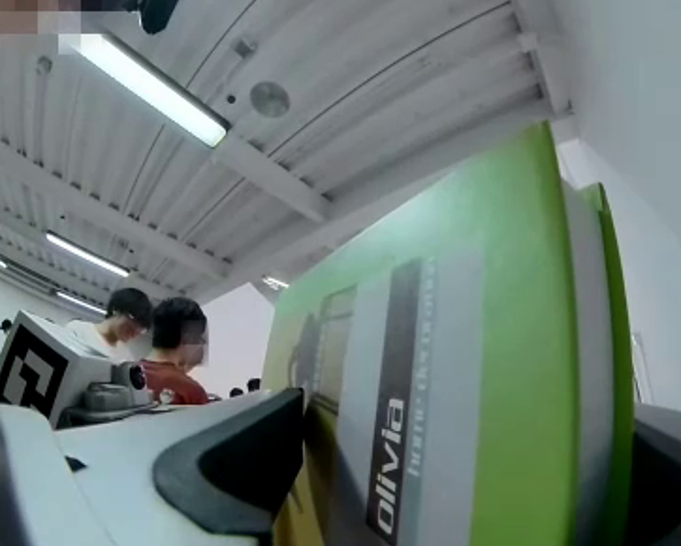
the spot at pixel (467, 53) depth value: 3.5 ft
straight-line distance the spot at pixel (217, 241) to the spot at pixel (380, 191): 6.2 ft
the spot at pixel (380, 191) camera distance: 6.1 ft
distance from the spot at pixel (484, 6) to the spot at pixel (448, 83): 1.4 ft
